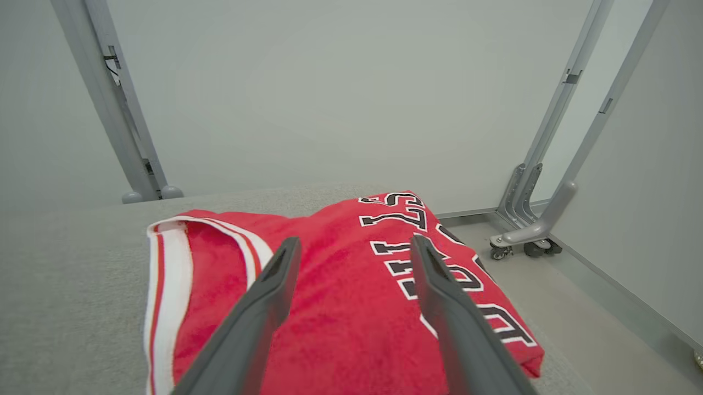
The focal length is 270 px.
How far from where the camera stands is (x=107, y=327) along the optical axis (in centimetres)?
18.1

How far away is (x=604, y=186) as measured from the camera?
1.722 feet

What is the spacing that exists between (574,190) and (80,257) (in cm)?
82.0

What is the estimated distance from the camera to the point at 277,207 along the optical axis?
1.077ft

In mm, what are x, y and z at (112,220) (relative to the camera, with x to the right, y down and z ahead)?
(-260, 2, 292)

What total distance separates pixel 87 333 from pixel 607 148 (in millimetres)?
790

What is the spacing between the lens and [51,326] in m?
0.177

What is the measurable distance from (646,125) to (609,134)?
58mm

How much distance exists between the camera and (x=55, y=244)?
248 mm

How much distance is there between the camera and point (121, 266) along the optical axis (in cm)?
22.8

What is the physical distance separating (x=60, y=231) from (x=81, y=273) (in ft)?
0.314

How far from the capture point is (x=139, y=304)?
198 millimetres

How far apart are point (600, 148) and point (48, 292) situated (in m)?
0.824

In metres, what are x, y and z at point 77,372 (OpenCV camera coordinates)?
(-0.165, 0.093, 0.155)

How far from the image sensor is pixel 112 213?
30.6 cm

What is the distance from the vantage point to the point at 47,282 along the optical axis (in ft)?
0.679

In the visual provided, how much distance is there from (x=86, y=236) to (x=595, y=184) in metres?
0.822

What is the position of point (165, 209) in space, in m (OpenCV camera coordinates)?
(-0.216, -0.010, 0.314)
